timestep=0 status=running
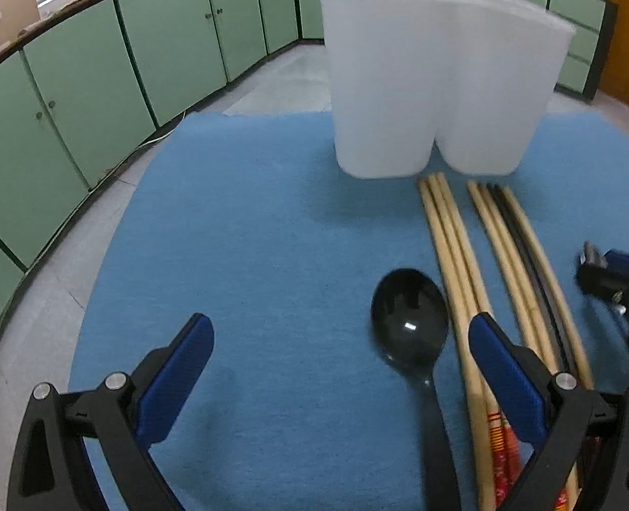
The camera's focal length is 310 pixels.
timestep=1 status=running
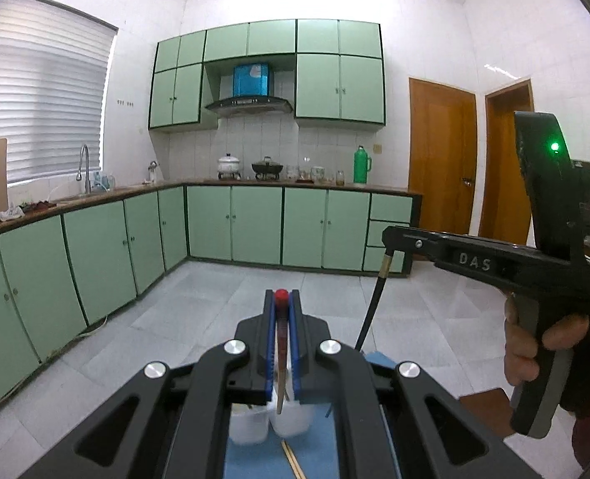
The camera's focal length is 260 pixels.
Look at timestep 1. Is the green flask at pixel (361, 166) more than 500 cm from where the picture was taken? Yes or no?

no

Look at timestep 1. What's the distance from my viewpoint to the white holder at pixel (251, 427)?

around 29.9 cm

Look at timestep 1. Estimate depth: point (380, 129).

around 241.5 cm

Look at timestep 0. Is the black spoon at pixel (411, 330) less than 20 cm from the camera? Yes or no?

yes

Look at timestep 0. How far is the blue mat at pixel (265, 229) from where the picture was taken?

around 18.6 cm

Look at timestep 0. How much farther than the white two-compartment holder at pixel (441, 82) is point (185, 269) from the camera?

around 3.9 cm

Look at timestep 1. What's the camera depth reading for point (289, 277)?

around 221.0 cm

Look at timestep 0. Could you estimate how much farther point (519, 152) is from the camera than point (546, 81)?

around 5.3 cm

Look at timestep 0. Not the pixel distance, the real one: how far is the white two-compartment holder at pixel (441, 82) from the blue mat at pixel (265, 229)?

around 13.2 cm

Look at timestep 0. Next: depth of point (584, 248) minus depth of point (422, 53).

around 2.1 cm

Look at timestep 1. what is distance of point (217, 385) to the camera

around 5.7 cm

